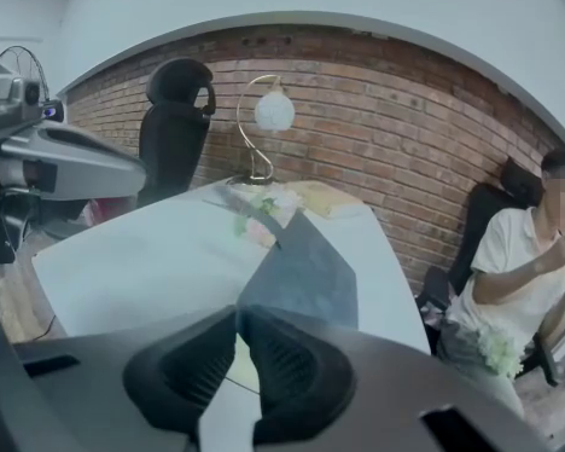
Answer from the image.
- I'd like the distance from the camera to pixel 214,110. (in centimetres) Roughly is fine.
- approx. 54 cm
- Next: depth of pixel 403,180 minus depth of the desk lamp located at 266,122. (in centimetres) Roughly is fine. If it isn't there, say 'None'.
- approx. 17 cm
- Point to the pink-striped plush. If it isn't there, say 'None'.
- None
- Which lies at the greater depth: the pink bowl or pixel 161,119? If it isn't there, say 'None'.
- None
